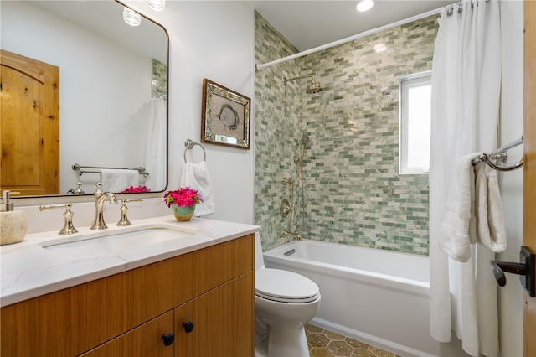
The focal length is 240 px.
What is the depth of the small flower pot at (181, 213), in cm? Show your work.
Opposite edges: (170, 208), (195, 208)
Physical size ≈ 12.3 cm
Size in pixels = 195 - 170 = 25 px
Distance = focal length * physical size / size in pixels = 240 * 12.3 / 25 = 118.1 cm
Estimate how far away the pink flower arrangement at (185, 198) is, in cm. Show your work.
Opposite edges: (163, 197), (202, 198)
Physical size ≈ 19.6 cm
Size in pixels = sqrt((202 - 163)^2 + (198 - 197)^2) = 39 px
Distance = focal length * physical size / size in pixels = 240 * 19.6 / 39 = 120.6 cm
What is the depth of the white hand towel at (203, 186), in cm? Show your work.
Opposite edges: (191, 161), (199, 216)
Physical size ≈ 34.0 cm
Size in pixels = sqrt((199 - 191)^2 + (216 - 161)^2) = 56 px
Distance = focal length * physical size / size in pixels = 240 * 34.0 / 56 = 145.7 cm
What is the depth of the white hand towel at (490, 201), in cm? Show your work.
Opposite edges: (487, 165), (492, 251)
Physical size ≈ 36.6 cm
Size in pixels = sqrt((492 - 487)^2 + (251 - 165)^2) = 86 px
Distance = focal length * physical size / size in pixels = 240 * 36.6 / 86 = 102.1 cm
